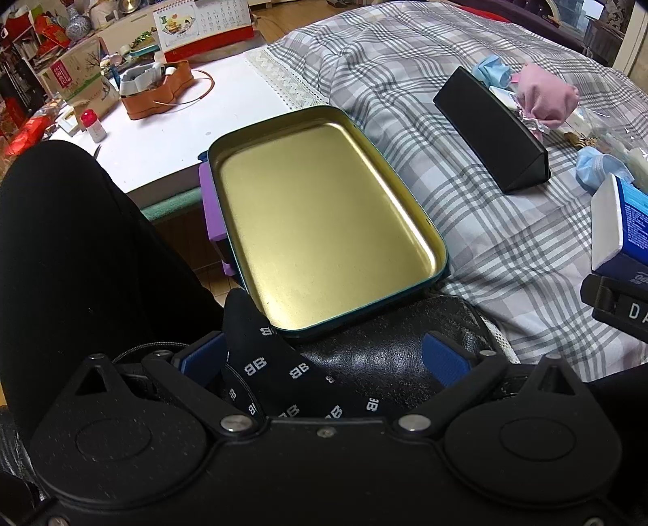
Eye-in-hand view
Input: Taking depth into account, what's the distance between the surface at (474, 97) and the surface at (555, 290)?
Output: 22.4 cm.
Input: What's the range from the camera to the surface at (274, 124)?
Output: 39.3 cm.
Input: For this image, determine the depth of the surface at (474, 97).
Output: 27.5 cm.
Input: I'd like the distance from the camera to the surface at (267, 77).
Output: 54.1 cm.
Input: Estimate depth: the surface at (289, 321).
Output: 28.2 cm.
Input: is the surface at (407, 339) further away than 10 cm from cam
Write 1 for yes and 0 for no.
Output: 1
